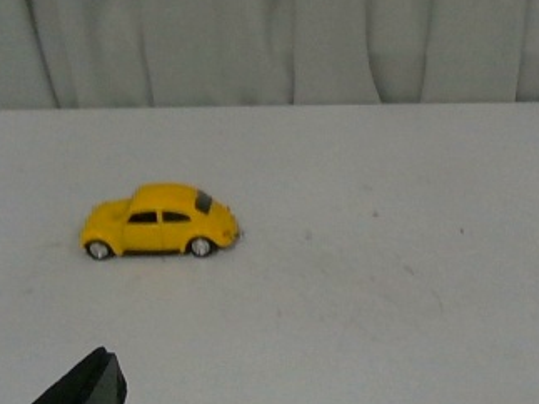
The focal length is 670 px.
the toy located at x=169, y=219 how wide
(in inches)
Around 2.0 in, I'd say.

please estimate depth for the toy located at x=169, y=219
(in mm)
I'd estimate 472 mm.

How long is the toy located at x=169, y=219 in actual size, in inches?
Roughly 4.2 in at its longest.

